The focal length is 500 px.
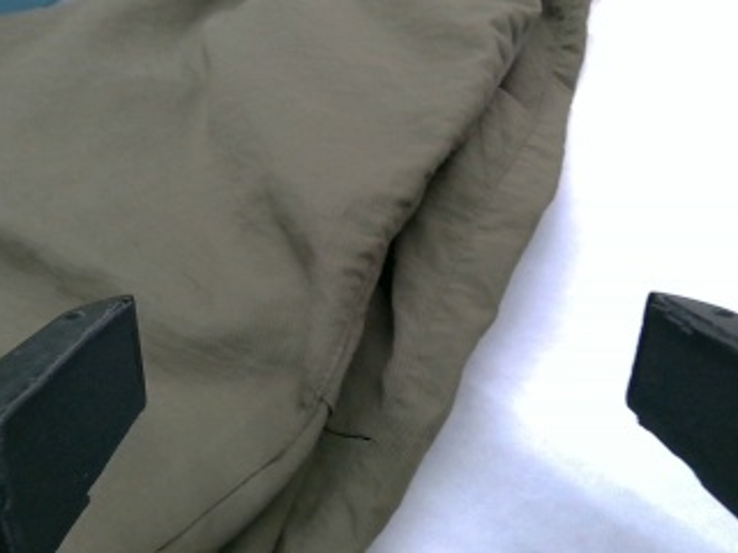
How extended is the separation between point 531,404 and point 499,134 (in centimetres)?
8.7

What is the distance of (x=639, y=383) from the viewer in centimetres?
9.1

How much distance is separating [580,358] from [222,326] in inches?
3.82

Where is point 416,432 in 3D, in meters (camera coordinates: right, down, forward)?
(0.012, 0.039, 0.125)

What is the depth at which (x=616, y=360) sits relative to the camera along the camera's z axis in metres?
0.141

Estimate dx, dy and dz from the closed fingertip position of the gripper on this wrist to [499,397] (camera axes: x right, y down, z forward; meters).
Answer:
(0.033, 0.026, 0.025)

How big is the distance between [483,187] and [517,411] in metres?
0.067

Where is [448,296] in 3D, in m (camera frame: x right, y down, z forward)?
(0.022, 0.005, 0.140)

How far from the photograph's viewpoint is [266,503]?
103mm

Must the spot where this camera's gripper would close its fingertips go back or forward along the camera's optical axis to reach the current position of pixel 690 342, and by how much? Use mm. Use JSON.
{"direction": "back", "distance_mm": 32}

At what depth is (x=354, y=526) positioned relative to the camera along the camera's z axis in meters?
0.117

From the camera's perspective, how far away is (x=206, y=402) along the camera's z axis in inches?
4.55

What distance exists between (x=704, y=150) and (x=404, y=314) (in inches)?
5.13

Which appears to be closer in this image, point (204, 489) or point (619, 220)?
point (204, 489)

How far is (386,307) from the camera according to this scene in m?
0.149

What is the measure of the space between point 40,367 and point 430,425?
0.294ft

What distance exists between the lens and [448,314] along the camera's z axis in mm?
138

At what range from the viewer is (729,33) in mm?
222

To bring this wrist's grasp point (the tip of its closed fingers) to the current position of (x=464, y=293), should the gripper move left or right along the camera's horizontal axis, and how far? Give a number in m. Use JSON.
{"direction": "right", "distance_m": 0.024}

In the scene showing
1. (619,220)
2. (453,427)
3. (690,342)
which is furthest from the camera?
(619,220)

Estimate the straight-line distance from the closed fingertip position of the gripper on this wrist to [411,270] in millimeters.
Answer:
35

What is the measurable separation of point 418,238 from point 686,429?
0.274 ft

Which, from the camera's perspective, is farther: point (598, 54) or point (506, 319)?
point (598, 54)

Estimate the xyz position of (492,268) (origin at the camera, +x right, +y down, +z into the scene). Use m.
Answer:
(0.034, -0.002, 0.142)

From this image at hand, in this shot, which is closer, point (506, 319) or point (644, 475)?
point (644, 475)

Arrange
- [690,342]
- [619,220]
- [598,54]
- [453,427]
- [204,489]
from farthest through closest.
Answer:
[598,54] → [619,220] → [453,427] → [204,489] → [690,342]

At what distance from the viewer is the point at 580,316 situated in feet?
0.491
